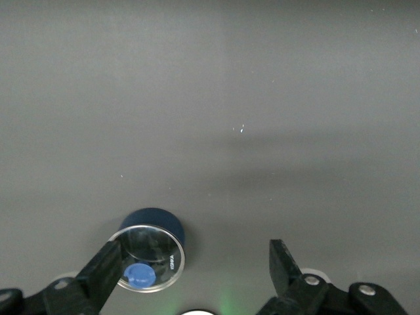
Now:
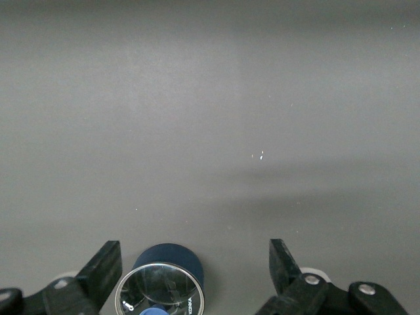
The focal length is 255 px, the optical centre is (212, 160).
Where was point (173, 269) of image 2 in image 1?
[157, 230]
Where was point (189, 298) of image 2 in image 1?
[171, 256]
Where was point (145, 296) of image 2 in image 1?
[130, 254]
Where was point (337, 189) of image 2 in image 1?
[309, 162]
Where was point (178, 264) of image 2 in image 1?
[161, 226]
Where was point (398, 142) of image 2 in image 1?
[366, 121]
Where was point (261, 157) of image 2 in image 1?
[241, 130]
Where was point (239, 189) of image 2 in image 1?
[219, 159]
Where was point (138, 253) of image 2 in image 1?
[124, 216]
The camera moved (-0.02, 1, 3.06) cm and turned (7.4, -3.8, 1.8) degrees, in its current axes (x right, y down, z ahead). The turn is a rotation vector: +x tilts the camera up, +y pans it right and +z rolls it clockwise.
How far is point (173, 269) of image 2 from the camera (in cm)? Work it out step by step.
Same point in image 1: (157, 230)
Lens distortion: small
Corrected for the turn = (157, 230) rotated by (-7.4, 3.8, -1.8) degrees = (175, 267)
Shift in x = 175 - 173 = 2 px, too small to triangulate
Depth by eye: about 48.4 cm
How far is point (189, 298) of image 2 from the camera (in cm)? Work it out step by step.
Same point in image 1: (171, 256)
Lens distortion: small
Corrected for the turn = (171, 256) rotated by (-7.4, 3.8, -1.8) degrees = (190, 296)
Shift in y = 296 - 298 = -2 px, too small to triangulate
Depth by eye: about 49.3 cm
